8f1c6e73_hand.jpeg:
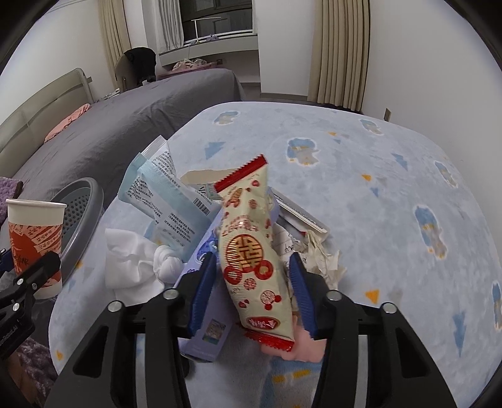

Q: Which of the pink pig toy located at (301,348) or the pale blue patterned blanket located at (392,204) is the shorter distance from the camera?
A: The pink pig toy
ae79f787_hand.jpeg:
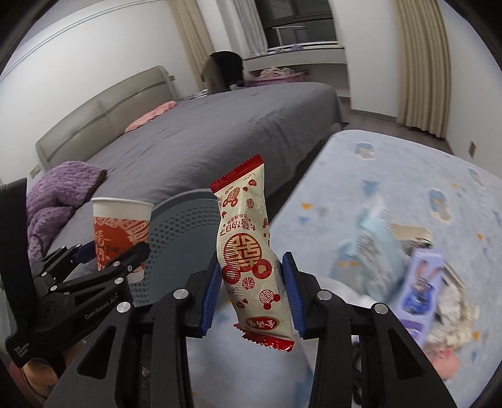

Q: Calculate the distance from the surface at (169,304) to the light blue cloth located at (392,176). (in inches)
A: 15.4 inches
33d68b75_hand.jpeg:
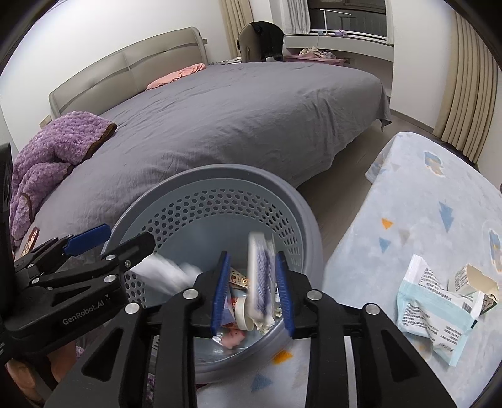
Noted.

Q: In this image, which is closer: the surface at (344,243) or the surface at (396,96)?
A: The surface at (344,243)
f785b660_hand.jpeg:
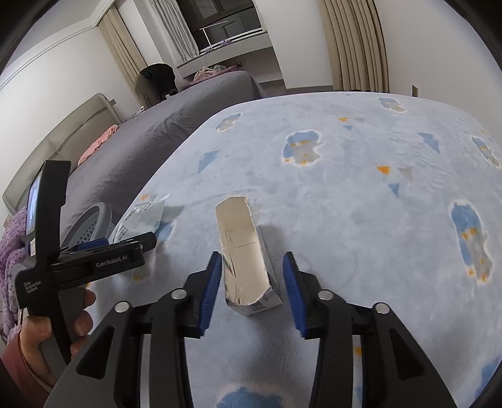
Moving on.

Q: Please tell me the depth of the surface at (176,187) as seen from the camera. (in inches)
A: 10.5 inches
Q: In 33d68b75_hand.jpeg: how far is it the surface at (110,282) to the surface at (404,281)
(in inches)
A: 8.5 inches
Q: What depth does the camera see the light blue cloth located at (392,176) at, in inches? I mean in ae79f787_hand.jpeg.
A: 11.5 inches
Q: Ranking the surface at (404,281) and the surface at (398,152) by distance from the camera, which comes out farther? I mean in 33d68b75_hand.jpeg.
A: The surface at (398,152)
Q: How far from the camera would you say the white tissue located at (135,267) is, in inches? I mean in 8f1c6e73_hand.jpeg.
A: 6.1 inches
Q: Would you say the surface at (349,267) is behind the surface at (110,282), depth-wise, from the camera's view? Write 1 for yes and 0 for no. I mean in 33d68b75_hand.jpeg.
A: 1
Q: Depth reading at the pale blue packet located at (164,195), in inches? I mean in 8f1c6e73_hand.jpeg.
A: 5.9 inches
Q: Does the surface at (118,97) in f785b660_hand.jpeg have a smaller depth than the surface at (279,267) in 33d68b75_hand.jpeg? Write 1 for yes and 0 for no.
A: 0
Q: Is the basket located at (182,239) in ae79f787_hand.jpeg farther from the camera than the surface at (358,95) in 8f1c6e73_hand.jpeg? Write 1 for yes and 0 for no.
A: 0
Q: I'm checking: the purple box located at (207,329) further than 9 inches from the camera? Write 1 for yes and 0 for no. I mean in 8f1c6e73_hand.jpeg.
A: 0
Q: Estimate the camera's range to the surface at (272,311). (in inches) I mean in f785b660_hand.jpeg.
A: 4.8 inches
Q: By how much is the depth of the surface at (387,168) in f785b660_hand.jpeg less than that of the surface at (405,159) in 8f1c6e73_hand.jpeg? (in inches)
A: 4.3 inches
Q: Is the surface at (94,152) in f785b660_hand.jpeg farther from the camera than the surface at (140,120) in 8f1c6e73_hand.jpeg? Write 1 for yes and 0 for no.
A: 1
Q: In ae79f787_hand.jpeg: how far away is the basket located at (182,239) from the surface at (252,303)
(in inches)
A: 14.2 inches
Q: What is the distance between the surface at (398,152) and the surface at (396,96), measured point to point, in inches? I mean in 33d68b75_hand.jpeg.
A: 69.5 inches
